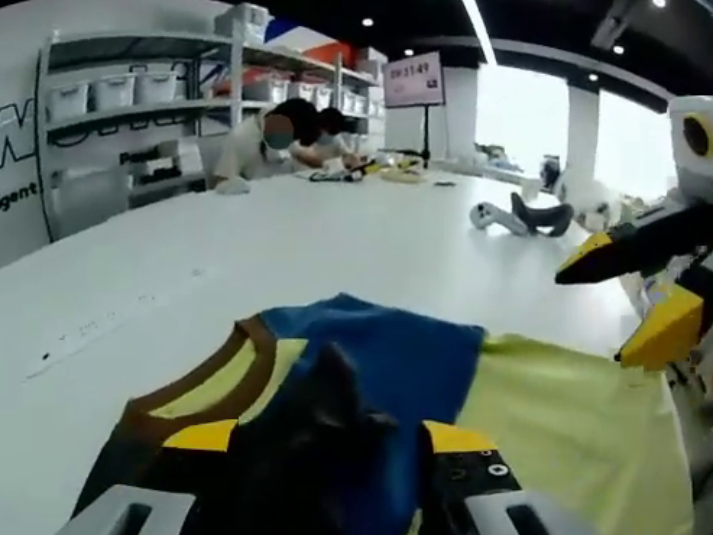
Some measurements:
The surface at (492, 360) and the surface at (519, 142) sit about 531.6 cm from each other.
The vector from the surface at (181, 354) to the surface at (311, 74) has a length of 410.8 cm.
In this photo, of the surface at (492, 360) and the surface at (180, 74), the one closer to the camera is the surface at (492, 360).
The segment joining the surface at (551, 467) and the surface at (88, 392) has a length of 34.2 cm.
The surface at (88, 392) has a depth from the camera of 15.8 cm.
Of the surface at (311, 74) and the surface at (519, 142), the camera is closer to the surface at (311, 74).
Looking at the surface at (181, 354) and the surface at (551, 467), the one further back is the surface at (181, 354).
